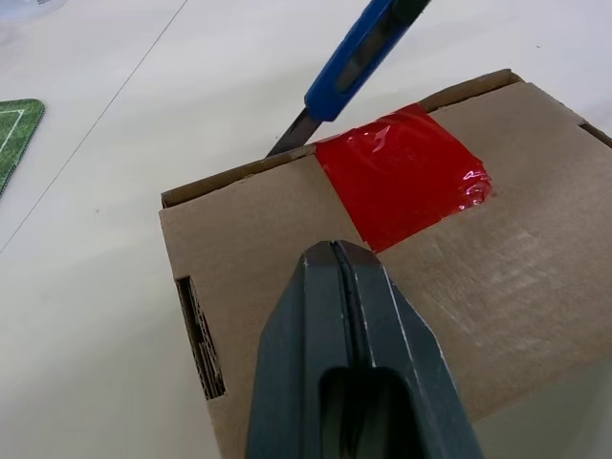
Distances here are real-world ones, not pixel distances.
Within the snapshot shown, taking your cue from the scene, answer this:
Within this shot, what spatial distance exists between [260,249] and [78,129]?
264mm

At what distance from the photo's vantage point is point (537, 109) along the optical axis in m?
0.133

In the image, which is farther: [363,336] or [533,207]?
[533,207]

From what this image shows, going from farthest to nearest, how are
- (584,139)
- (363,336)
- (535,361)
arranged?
1. (584,139)
2. (535,361)
3. (363,336)

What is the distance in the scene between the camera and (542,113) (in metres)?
0.132

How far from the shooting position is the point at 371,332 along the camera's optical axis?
6.1 cm

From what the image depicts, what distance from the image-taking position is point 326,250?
8.3 centimetres

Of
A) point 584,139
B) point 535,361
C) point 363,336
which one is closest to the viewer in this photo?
point 363,336

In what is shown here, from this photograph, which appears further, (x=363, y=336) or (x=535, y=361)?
(x=535, y=361)

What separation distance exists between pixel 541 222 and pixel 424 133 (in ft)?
0.158

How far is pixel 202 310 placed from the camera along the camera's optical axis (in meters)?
0.102

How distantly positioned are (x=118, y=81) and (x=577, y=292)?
0.367 meters

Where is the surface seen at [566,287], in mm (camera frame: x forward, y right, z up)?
(96, 67, -14)

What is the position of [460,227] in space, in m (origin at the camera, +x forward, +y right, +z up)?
(0.110, 0.045, 0.001)

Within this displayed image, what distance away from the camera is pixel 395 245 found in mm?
110

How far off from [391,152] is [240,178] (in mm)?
52

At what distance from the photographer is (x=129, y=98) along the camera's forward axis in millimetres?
313

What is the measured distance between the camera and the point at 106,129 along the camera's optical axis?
0.956ft

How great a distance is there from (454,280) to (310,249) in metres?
0.045

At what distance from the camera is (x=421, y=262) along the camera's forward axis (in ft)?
0.348

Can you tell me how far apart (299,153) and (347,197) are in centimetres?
2.5

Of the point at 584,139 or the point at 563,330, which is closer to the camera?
the point at 563,330

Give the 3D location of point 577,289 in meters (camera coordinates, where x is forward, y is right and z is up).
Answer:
(0.095, 0.069, -0.015)
